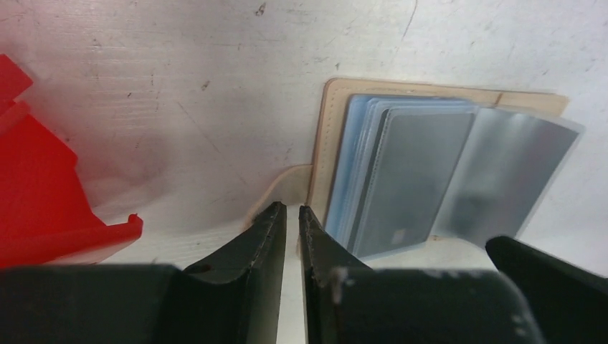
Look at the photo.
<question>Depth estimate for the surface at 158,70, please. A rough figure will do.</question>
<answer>Looks like 4 in.</answer>
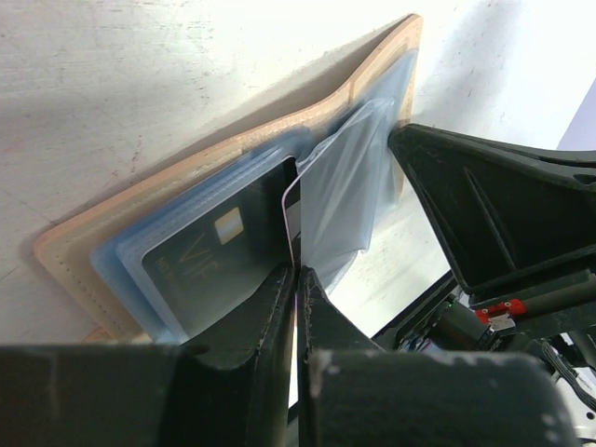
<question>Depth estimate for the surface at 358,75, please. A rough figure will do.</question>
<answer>Looks like 6 in.</answer>
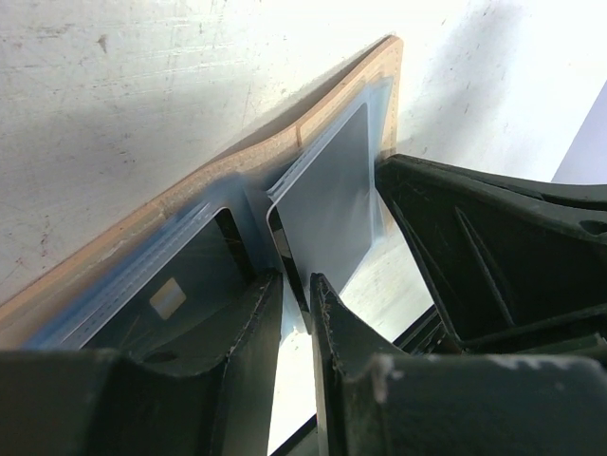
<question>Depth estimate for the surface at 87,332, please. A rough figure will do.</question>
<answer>Looks like 4 in.</answer>
